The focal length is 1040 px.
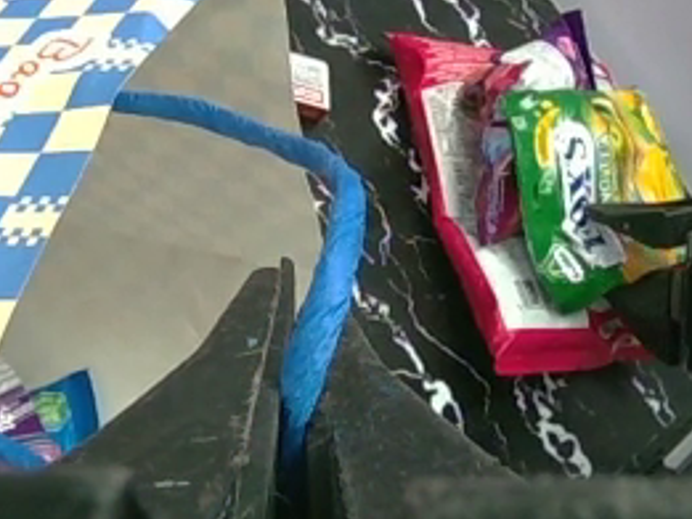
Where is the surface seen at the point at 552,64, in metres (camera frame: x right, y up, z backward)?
(0.128, 0.121, -0.638)

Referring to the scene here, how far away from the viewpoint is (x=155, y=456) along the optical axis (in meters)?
0.084

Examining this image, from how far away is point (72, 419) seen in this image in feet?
1.413

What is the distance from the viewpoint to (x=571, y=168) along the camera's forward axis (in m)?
0.624

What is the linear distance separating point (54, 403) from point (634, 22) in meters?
0.614

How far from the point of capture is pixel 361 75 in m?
0.689

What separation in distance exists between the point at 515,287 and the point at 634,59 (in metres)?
0.343

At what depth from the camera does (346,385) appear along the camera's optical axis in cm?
10.2

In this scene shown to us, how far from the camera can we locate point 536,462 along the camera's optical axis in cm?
62.9

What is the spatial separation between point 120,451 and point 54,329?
358 mm

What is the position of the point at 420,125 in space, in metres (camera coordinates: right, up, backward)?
(0.048, 0.088, -0.674)

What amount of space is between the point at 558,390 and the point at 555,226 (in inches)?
4.48

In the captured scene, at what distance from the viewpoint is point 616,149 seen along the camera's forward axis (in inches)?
25.75

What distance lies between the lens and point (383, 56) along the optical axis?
27.88 inches

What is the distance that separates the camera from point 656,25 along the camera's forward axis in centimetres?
84.3

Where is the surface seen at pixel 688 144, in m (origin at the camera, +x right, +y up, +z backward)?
(0.284, 0.097, -0.867)
